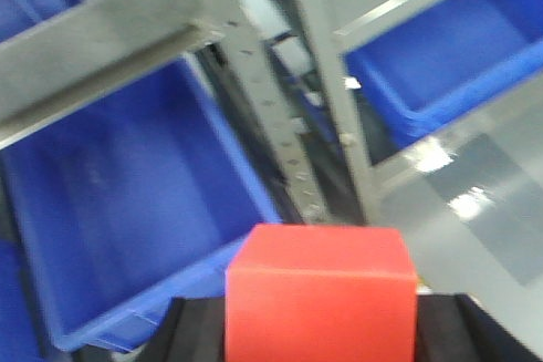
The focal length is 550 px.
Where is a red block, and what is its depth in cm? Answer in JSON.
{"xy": [322, 298], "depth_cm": 9.8}
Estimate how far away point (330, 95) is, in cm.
78.2
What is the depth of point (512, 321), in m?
1.173
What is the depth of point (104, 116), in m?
1.047
